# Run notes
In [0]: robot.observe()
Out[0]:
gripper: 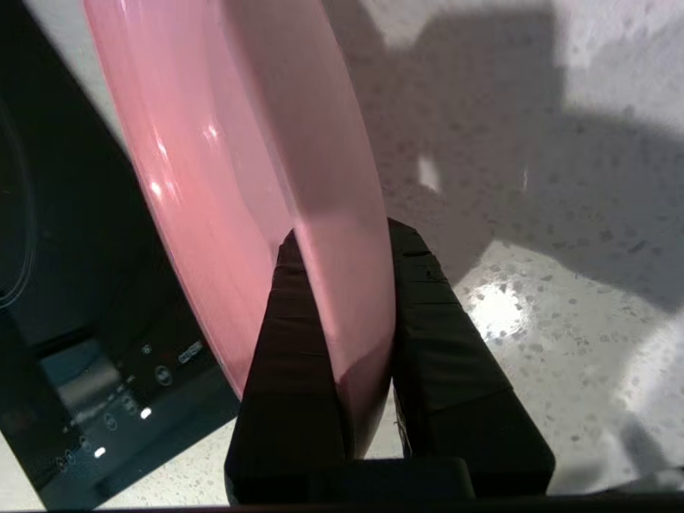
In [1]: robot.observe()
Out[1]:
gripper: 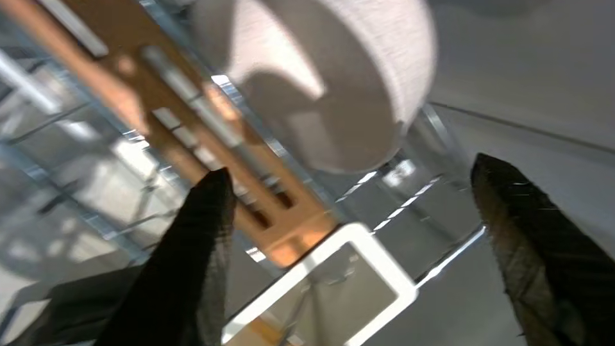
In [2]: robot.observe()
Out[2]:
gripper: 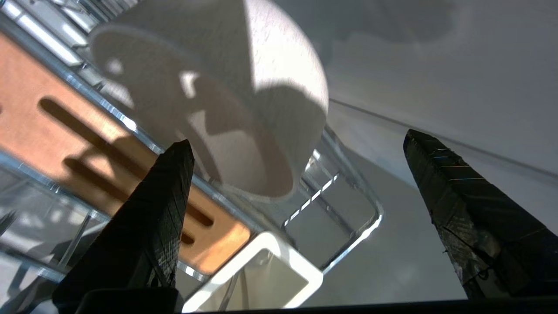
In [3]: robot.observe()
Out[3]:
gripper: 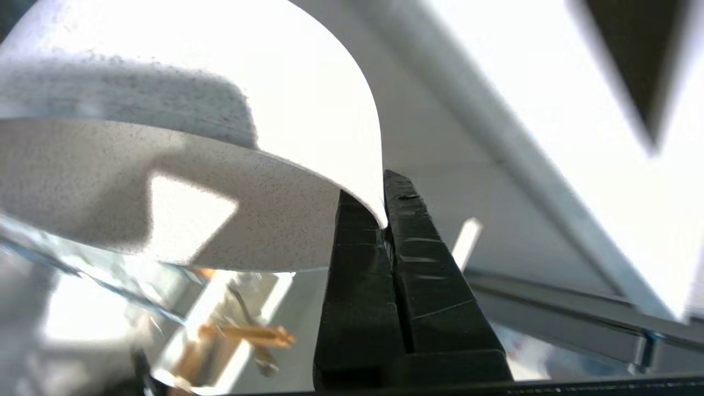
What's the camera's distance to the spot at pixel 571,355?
0.546 m.

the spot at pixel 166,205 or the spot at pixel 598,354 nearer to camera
The spot at pixel 166,205.

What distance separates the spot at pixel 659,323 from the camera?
0.460 m.

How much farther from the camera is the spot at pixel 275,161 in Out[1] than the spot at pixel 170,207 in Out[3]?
0.089 m.

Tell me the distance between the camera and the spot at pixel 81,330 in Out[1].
0.614 m.

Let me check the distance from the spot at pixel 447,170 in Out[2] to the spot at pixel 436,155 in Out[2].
0.011 m.

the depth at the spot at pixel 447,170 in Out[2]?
0.104 m.

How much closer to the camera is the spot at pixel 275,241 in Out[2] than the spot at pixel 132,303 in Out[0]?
0.049 m.

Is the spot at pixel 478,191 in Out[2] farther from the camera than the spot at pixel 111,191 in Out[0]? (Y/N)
N.

